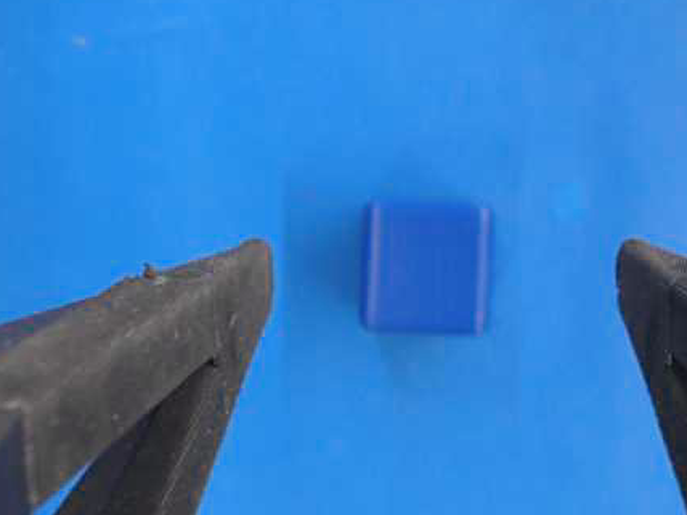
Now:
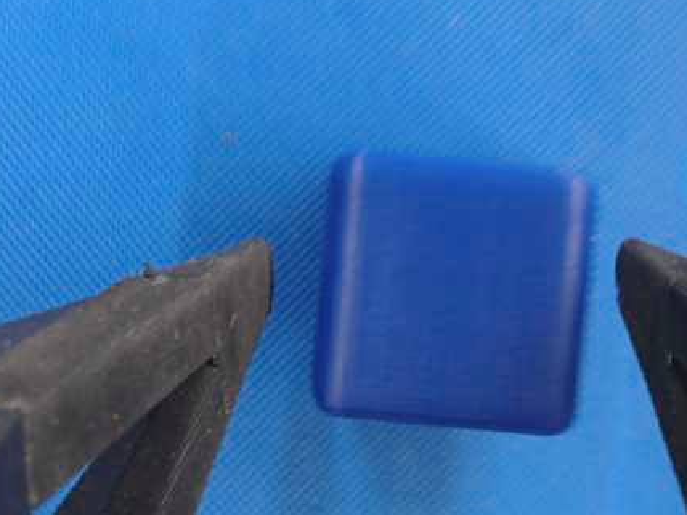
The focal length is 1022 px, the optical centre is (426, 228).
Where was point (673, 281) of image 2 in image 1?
on the gripper
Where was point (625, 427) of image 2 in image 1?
[527, 363]
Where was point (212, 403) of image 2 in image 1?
on the gripper
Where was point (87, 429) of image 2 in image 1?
on the gripper
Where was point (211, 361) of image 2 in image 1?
on the gripper
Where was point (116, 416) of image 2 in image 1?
on the gripper
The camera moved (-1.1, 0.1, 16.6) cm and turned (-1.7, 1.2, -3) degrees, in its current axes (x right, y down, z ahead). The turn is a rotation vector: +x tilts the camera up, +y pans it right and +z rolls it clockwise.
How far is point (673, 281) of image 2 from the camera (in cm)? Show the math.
Same point in image 1: it moves with the camera, so can't triangulate
Depth ≈ 13.5 cm
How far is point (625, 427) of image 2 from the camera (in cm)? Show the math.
Same point in image 1: (527, 363)
Lens distortion: small
Without the rotation = (527, 363) rotated by (1.7, -1.2, 3) degrees = (499, 337)
Parallax in x = 499 - 625 = -126 px
Pixels from centre = 499 - 426 = 73 px
Depth = (focal length × move right - pixels from centre × move ahead) / parallax = (1022 × (-1.1) - 73 × 16.6) / (-126) = (-1124.2 - 1211.8) / (-126) = -2336 / (-126) = 18.5 cm
